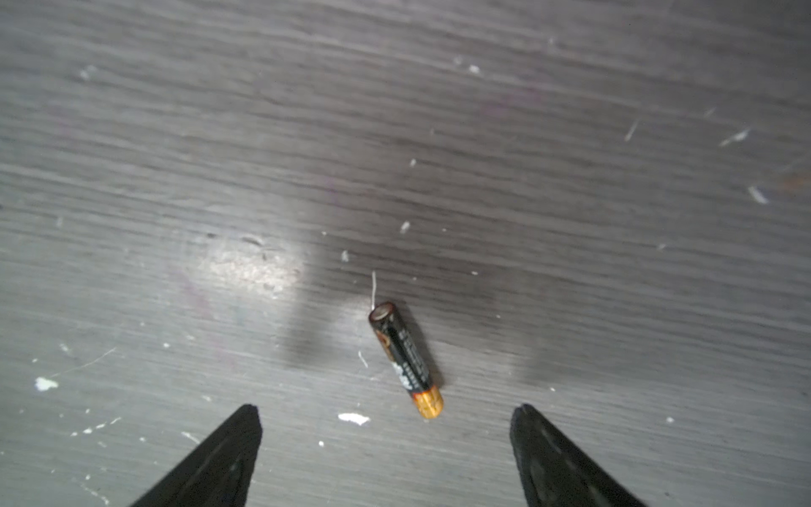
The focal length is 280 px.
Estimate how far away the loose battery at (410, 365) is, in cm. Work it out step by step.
Actual size: about 4.5 cm
Endpoints: (378, 305), (437, 416)
Apparent size = sqrt((437 - 378)^2 + (416 - 305)^2) = 126 px
Distance from the camera = focal length * actual size / apparent size = 280 * 4.5 / 126 = 10.0 cm
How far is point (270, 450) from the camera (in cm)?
13.1
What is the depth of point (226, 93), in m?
0.08
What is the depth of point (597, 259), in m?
0.09
